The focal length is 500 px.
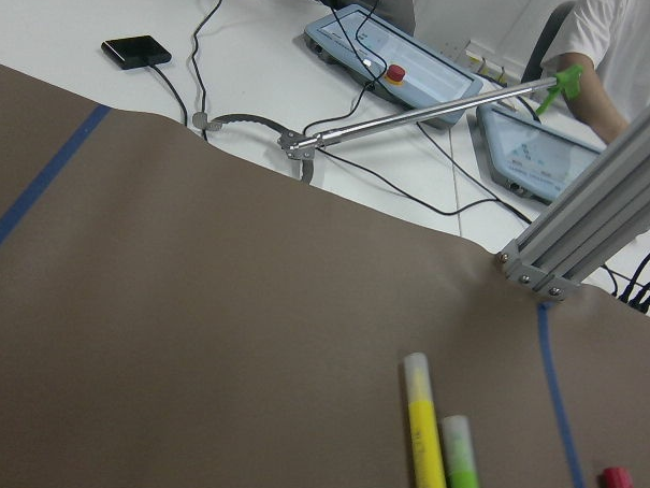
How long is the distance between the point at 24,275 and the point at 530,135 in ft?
2.71

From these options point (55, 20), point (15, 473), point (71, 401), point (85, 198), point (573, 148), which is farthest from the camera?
point (573, 148)

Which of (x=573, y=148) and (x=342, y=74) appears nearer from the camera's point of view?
(x=342, y=74)

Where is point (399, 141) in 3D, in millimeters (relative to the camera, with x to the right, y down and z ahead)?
(112, -155, 755)

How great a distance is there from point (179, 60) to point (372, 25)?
0.41 metres

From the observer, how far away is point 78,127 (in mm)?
377

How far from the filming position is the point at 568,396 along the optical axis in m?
0.39

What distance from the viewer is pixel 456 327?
1.272 ft

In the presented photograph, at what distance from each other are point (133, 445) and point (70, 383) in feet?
0.15

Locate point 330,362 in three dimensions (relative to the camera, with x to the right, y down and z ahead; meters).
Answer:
(0.003, 0.077, 0.324)

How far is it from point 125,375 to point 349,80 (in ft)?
2.18

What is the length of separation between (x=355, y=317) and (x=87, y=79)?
0.45 m

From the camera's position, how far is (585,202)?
381mm

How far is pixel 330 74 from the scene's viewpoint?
80.9 centimetres

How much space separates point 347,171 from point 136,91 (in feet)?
0.91

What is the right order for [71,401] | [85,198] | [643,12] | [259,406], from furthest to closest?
[643,12], [85,198], [259,406], [71,401]

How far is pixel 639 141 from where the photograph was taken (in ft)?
1.13

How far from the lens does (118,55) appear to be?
2.014 feet

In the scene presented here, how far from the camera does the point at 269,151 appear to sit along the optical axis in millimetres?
619

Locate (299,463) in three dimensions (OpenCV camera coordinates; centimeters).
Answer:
(-1.4, 12.1, 27.4)

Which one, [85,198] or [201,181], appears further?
[201,181]

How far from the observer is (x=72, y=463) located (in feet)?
0.77

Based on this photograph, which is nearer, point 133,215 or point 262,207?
point 133,215
